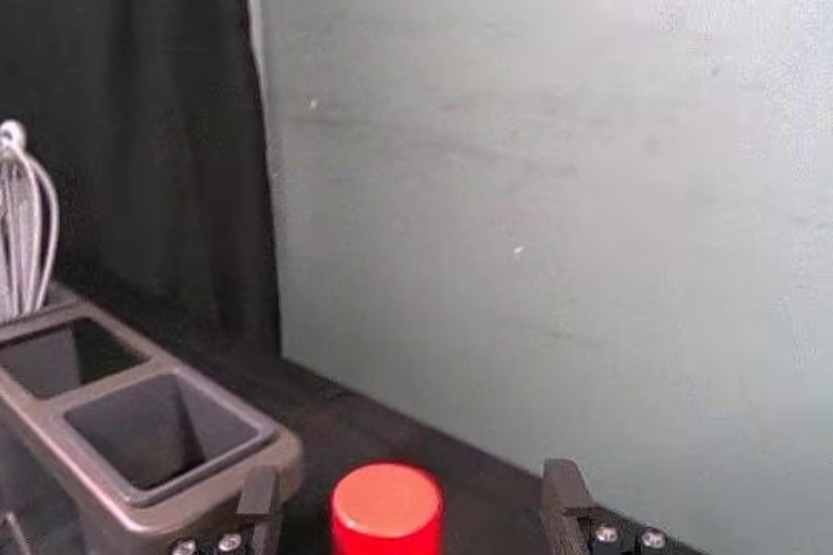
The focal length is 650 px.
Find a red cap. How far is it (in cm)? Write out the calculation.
Location: (385, 530)
Endpoints: (330, 533), (441, 533)
Size in pixels = 441 − 330 = 111 px
Physical size ≈ 2.9 cm
Distance = focal length × physical size ÷ size in pixels = 650 × 2.9 ÷ 111 = 17.0 cm
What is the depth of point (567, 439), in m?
0.774
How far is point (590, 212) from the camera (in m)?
0.680
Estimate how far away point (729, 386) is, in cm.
63.2
